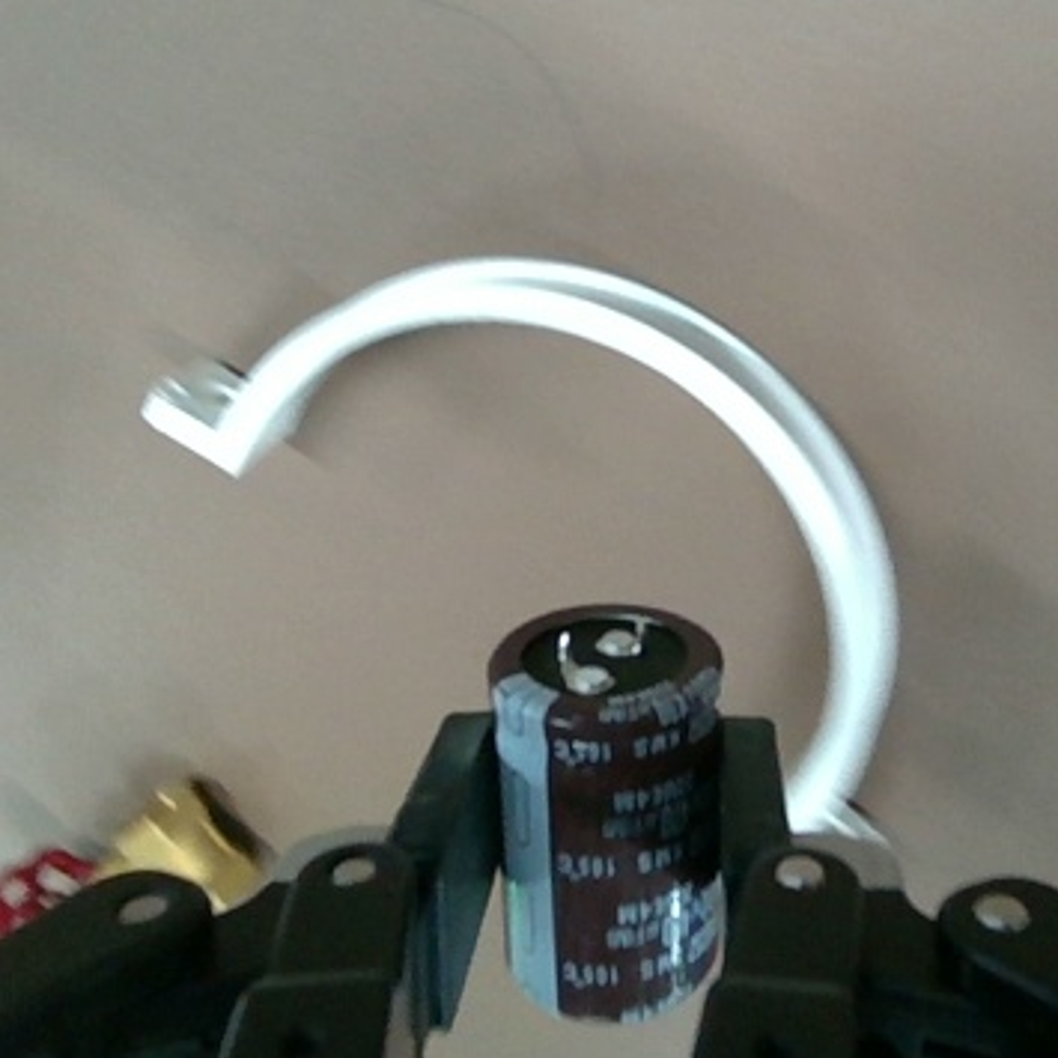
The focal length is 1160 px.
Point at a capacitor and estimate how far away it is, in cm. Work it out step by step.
Location: (609, 806)
Endpoints: (606, 606), (606, 1020)
Apparent size = 1020 - 606 = 414 px
True size ≈ 5.2 cm
Depth = focal length × true size / apparent size = 1160 × 5.2 / 414 = 14.6 cm
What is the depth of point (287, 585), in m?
0.301
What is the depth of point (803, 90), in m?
0.226
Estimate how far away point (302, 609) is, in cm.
30.3
